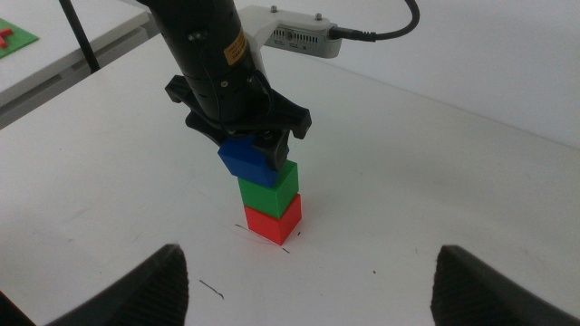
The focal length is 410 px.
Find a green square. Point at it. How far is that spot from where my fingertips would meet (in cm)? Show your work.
Where the fingertips would meet: pixel (312, 271), depth ~ 11.9 cm
Green square: pixel (266, 199), depth ~ 45.9 cm
Ahead = object depth - fingertip depth = 45.9 - 11.9 = 34.0 cm
Right of the fingertips ~ -3.2 cm
Down from the fingertips ~ 1.0 cm
Straight-line distance = sqrt(ahead**2 + right**2 + down**2) = sqrt(34.0**2 + (-3.2)**2 + 1.0**2) = 34.2 cm
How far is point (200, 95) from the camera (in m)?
0.326
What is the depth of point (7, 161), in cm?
62.7
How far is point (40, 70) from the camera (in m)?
0.759
